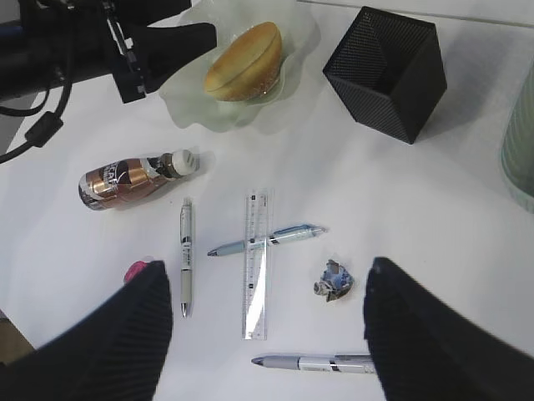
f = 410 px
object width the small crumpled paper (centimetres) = 3.1
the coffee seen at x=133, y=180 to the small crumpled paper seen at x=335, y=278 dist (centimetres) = 30.3
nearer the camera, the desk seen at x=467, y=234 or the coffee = desk
